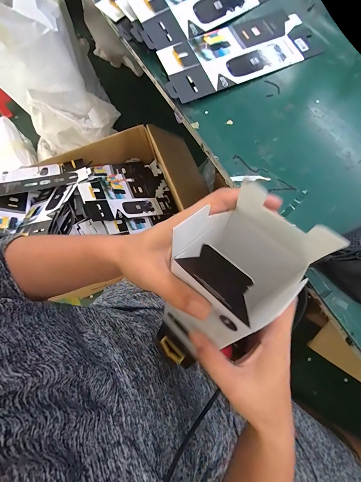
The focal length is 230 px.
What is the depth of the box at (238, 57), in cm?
49.1
